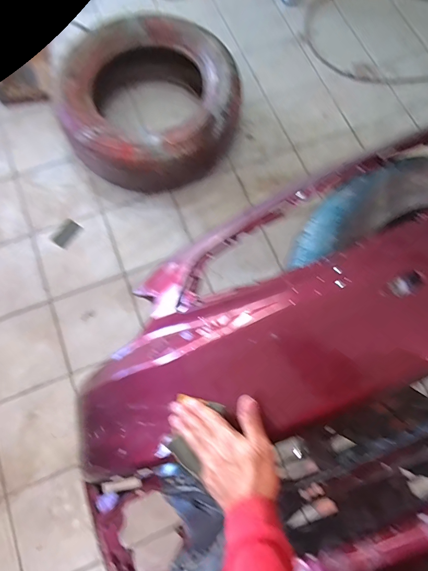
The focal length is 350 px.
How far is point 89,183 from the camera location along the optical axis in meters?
1.507

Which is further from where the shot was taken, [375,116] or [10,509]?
[375,116]

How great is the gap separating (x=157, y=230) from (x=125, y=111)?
23.53 inches

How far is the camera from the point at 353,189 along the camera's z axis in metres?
0.607

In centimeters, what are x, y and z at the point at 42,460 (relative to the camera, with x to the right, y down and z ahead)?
(-57.9, 58.9, 120.1)

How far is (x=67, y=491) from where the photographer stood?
1183mm

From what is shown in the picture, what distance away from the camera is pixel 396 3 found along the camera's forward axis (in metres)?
1.787

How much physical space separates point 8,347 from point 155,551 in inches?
33.01

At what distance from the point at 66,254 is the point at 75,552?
103.3 cm

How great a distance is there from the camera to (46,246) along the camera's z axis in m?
1.420

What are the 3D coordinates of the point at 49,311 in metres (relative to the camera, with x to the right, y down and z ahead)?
(-0.612, 0.095, 1.330)

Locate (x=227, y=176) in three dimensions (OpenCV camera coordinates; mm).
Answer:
(57, -464, 1509)

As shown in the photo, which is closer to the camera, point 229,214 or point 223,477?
point 223,477

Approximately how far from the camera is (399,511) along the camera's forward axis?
18.77 inches

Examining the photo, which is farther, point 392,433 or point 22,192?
point 22,192

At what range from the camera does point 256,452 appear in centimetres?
44.3

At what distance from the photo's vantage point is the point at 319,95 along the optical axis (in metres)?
1.694

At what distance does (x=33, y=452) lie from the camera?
1207 mm

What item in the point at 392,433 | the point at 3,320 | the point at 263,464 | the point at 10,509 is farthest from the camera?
the point at 3,320

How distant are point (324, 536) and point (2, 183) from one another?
166.2 centimetres

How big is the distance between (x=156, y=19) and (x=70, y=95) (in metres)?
0.444

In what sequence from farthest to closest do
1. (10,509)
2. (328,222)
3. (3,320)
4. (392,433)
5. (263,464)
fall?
1. (3,320)
2. (10,509)
3. (328,222)
4. (392,433)
5. (263,464)

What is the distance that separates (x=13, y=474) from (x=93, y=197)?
3.454 feet
